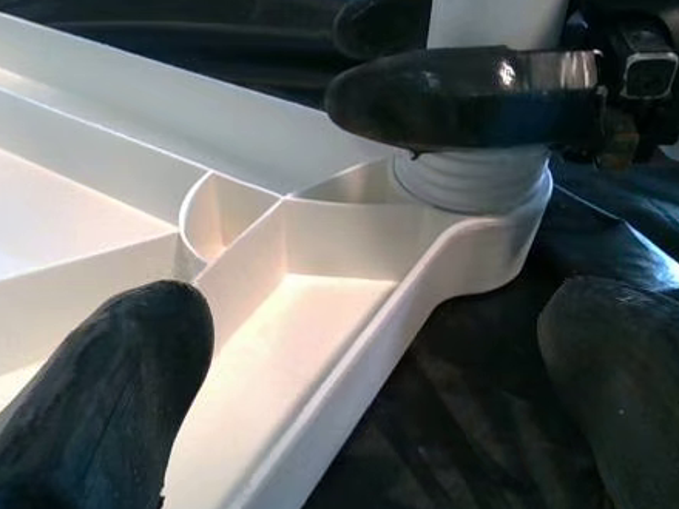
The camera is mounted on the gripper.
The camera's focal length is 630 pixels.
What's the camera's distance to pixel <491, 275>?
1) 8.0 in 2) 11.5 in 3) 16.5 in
1
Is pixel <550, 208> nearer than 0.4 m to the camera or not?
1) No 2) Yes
2
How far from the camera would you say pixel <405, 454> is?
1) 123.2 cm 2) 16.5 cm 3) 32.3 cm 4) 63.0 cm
2
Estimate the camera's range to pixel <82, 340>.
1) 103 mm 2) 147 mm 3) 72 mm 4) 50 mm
3
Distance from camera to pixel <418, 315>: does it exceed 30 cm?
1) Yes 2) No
2
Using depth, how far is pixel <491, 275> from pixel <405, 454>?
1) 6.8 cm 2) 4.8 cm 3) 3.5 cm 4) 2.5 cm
1
